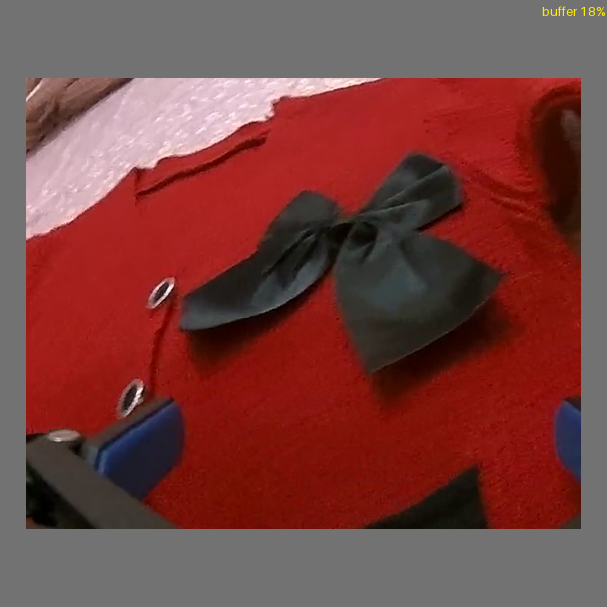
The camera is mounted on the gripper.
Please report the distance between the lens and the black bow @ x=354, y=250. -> 276 mm, roughly.
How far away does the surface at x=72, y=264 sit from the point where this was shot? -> Depth: 422 mm.
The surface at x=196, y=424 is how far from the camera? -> Maybe 262 mm.
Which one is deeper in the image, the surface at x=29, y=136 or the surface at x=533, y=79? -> The surface at x=29, y=136 lies farther out.
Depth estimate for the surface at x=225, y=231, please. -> 351 mm from the camera.
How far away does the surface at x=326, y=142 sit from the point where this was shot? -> The depth is 356 mm.
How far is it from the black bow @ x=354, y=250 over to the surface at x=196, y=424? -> 111 mm or so.
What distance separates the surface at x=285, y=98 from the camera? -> Approximately 417 mm.
